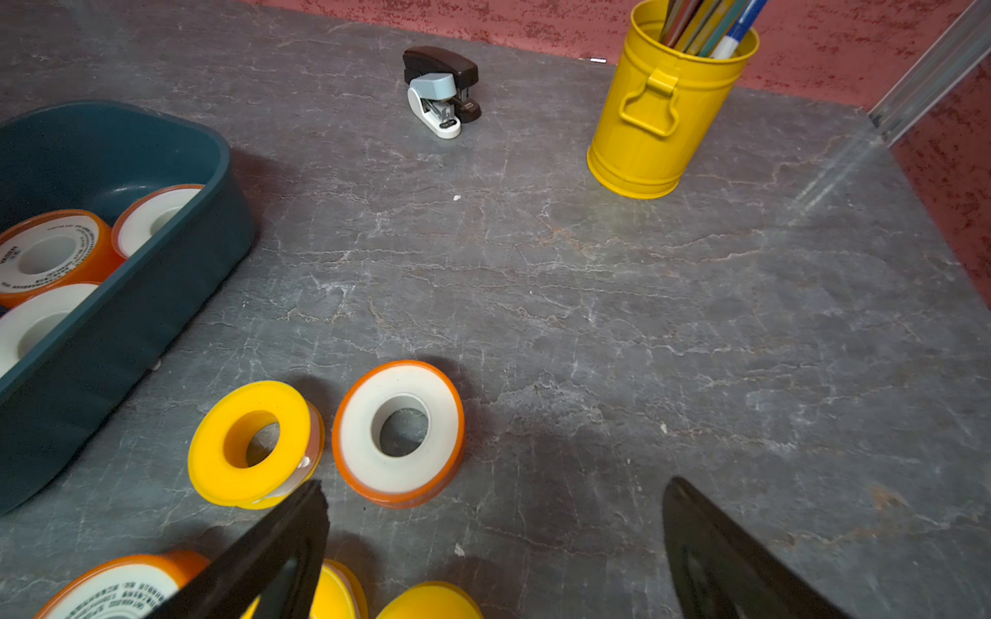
> Which vertical rule-of-thirds line is the orange-rimmed roll at (125, 587) nearer to: right or left?
left
> Within the frame, could more equal-width items be lined up side by side to the left of the orange-rimmed roll at (125, 587) than to its right?
no
> Fill the blank with right or left so the sentence is correct for the camera view: 'The gripper is not to the ___ of the orange-sided plastic tape roll at (397, 482).'
left
